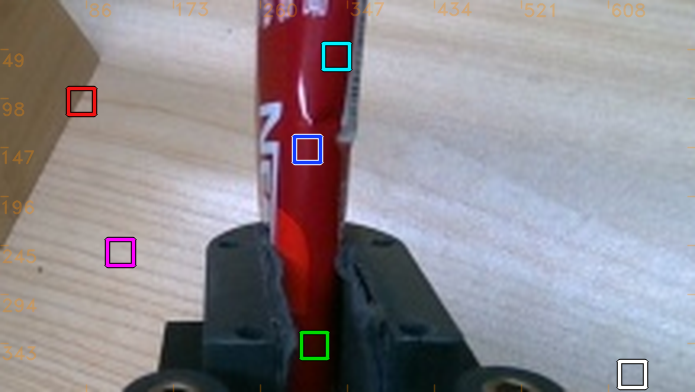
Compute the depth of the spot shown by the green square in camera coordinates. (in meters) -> The camera is separated from the spot shown by the green square by 0.089 metres.
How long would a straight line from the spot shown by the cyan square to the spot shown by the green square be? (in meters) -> Taking depth into account, the spot shown by the cyan square and the spot shown by the green square are 0.036 metres apart.
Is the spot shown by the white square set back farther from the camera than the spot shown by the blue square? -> yes
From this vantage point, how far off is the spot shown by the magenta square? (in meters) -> The depth of the spot shown by the magenta square is 0.163 metres.
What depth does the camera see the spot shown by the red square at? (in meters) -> The camera sees the spot shown by the red square at a depth of 0.185 metres.
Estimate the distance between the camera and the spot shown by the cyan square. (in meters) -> The camera depth at the spot shown by the cyan square is 0.083 metres.
